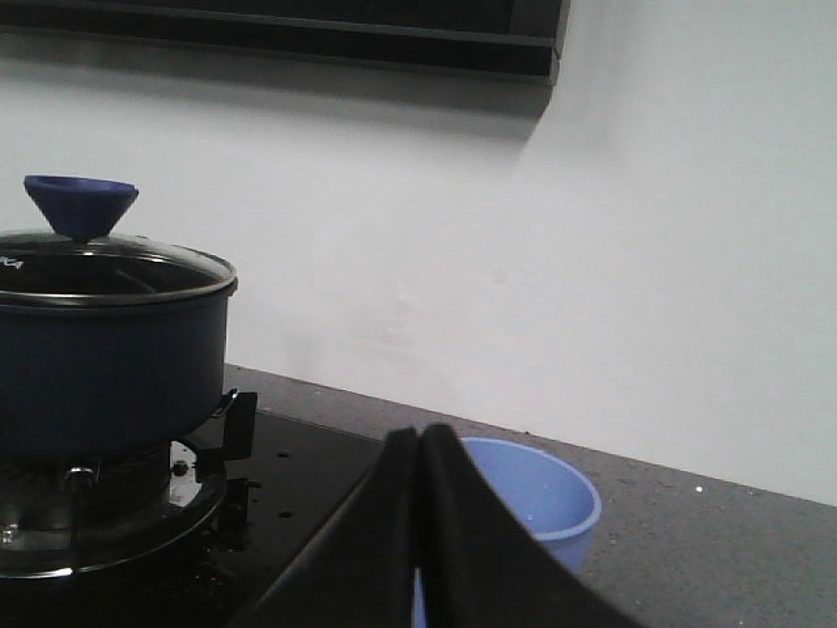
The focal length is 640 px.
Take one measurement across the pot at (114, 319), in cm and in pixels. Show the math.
True size ≈ 15.7 cm
Opposite edges: (118, 182), (118, 455)
Size in pixels = 455 - 182 = 273 px
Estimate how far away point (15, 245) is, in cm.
34.8
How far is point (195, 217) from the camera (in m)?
0.66
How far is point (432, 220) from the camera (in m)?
0.59
